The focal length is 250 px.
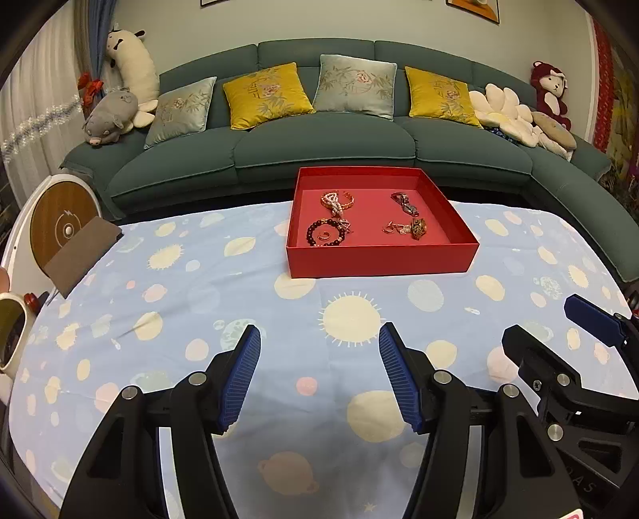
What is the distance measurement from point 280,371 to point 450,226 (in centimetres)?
31.1

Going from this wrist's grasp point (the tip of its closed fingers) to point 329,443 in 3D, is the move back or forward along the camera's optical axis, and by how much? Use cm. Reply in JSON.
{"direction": "forward", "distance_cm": 3.9}

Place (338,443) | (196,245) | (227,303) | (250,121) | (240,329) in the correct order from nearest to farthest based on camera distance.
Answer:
1. (338,443)
2. (240,329)
3. (227,303)
4. (196,245)
5. (250,121)

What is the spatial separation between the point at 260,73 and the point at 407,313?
54.20 inches

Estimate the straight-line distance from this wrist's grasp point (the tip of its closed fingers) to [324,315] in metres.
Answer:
0.13

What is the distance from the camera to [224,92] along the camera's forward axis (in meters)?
1.05

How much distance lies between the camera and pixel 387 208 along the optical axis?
1.361 feet

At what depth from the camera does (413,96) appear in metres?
1.03

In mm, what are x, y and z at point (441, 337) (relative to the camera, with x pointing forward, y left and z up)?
(235, -128, -74)

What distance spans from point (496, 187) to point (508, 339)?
1.18m

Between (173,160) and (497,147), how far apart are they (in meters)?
1.44

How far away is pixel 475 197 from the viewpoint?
3.322 feet

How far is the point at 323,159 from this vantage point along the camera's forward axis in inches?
32.91

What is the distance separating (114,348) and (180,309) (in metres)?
0.11

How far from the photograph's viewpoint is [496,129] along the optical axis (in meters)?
0.94

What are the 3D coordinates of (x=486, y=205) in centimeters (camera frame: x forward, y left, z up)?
(42.7, -35.0, 13.4)

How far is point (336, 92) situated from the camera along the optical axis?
1017 millimetres

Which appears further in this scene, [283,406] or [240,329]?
[240,329]

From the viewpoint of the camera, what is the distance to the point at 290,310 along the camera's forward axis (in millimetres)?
272

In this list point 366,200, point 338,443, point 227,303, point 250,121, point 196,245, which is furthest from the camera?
point 250,121

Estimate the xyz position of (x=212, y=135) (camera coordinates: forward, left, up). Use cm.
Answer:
(93.9, 49.6, 61.0)

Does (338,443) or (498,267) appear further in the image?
(498,267)

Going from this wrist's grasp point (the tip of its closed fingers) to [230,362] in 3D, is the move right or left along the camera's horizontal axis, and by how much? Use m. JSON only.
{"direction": "left", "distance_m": 0.035}

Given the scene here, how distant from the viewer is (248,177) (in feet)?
2.90

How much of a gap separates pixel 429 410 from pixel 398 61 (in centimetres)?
166.5

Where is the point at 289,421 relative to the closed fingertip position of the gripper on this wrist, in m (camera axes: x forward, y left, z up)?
(0.053, 0.027, -0.098)

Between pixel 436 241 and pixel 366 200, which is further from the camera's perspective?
pixel 366 200
